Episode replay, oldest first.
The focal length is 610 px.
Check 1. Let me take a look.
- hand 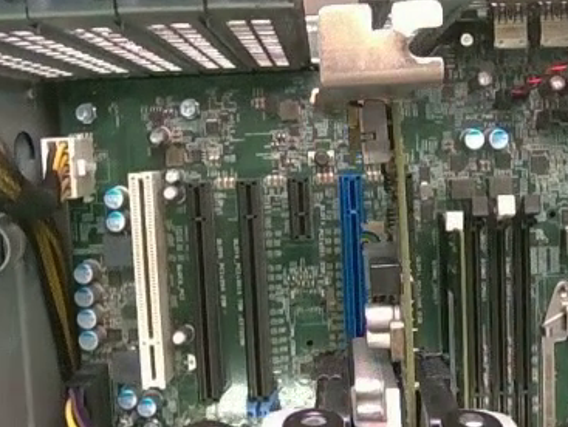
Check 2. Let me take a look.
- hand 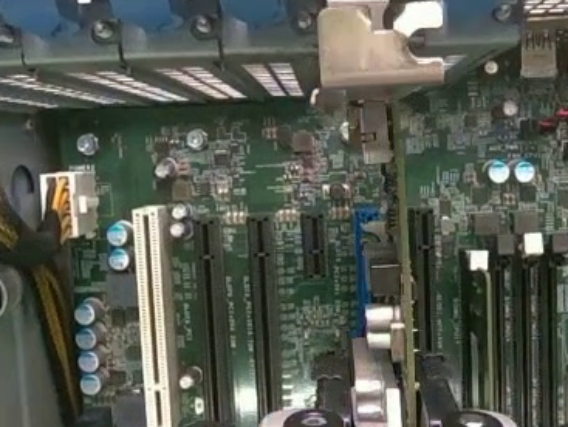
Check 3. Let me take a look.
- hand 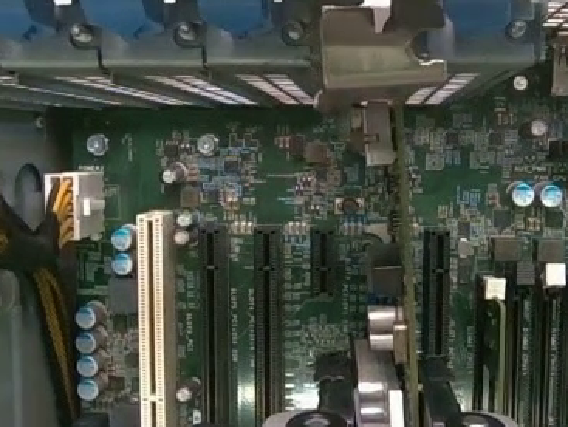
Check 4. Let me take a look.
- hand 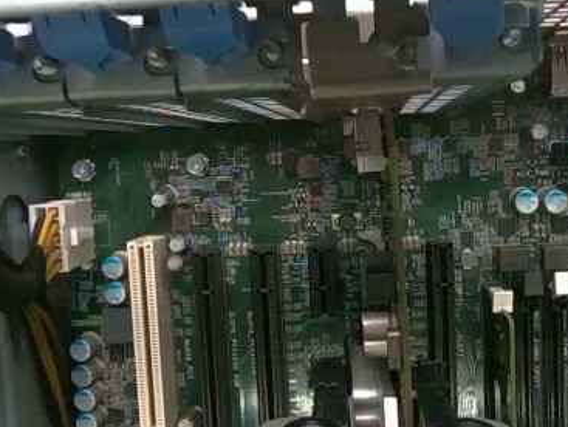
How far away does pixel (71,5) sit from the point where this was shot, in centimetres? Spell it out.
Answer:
Seven centimetres.
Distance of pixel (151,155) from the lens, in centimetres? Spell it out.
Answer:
Twenty-two centimetres.
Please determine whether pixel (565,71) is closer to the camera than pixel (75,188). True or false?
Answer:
True.
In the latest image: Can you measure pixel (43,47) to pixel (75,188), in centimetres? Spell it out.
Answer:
Fourteen centimetres.
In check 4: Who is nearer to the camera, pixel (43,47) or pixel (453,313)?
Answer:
Pixel (43,47).
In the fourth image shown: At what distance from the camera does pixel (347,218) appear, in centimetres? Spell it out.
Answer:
Twenty-one centimetres.
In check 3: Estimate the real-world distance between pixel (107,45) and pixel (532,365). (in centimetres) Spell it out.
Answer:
Eighteen centimetres.
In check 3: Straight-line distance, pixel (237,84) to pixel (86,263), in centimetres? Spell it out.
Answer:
Twelve centimetres.
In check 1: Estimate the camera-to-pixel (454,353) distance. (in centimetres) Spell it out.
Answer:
Twenty-five centimetres.
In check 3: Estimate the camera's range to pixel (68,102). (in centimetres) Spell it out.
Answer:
Twenty centimetres.
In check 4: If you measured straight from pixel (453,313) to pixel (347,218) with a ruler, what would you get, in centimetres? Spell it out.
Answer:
Five centimetres.
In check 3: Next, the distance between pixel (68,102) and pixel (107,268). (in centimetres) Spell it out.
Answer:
Seven centimetres.
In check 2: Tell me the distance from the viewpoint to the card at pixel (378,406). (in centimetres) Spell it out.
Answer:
Thirteen centimetres.
